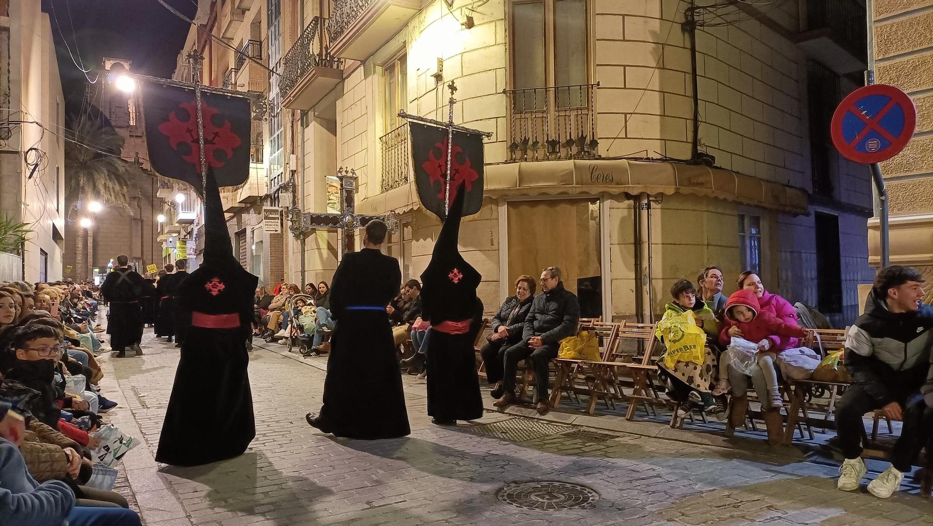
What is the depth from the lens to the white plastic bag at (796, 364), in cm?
560.2
